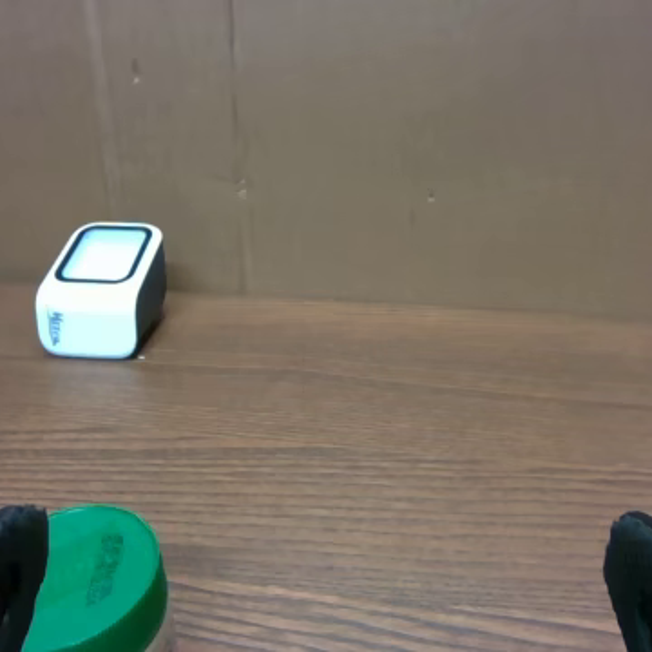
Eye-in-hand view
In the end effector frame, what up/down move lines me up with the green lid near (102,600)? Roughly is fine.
10 cm down in the wrist view.
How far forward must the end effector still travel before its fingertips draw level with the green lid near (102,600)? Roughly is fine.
7 cm in the pointing direction.
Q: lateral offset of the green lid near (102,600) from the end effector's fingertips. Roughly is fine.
8 cm to the left to line up with the green lid near (102,600).
